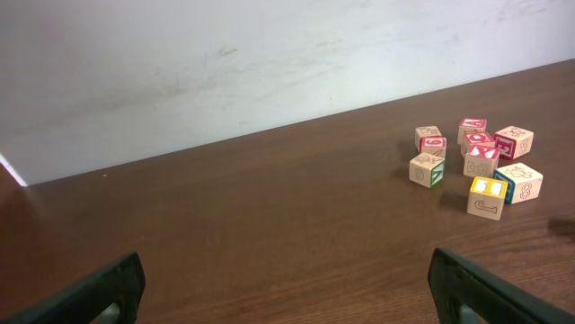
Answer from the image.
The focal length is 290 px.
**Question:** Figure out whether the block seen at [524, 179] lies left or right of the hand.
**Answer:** Right

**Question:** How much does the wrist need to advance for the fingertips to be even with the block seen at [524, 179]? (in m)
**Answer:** 0.200 meters

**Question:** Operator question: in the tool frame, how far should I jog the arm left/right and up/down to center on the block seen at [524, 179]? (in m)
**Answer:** 0.253 meters right; 0.080 meters down

